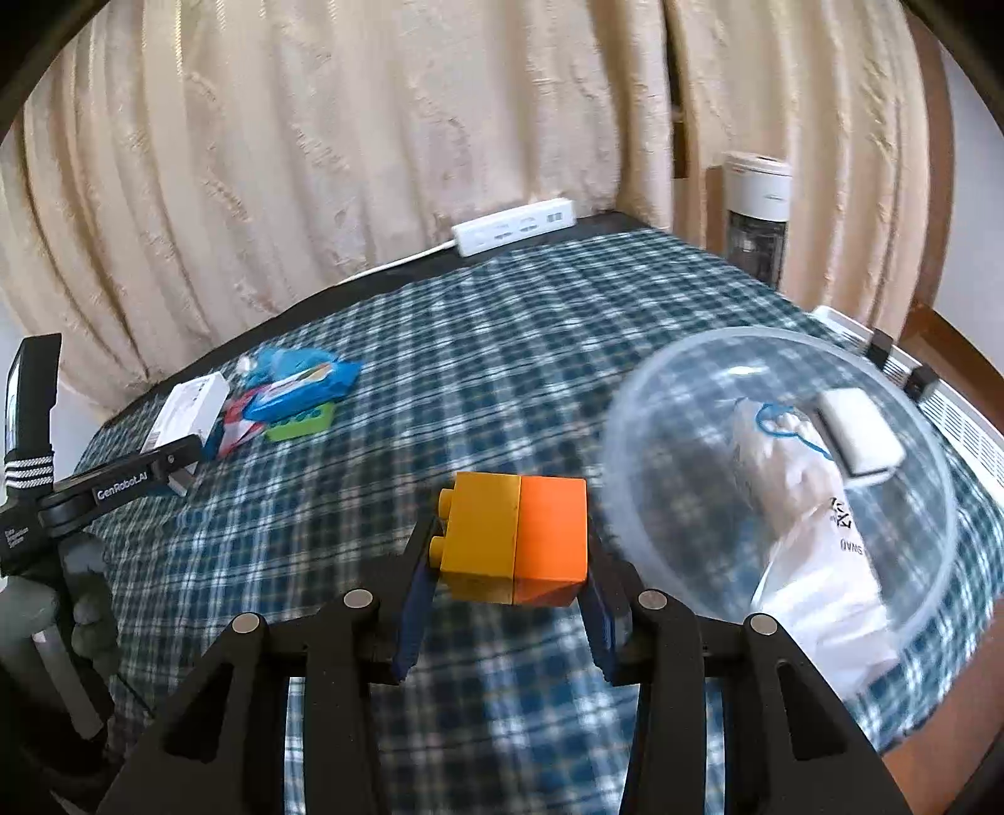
In image coordinates where x increases rightward, what sign, negative or positive, does the horizontal displacement from the green block near (315,420) to the yellow-and-orange toy brick near (514,541) have? positive
Seen from the camera, does reaching the yellow-and-orange toy brick near (514,541) from its left put the hand between the green block near (315,420) and the yellow-and-orange toy brick near (514,541)? yes
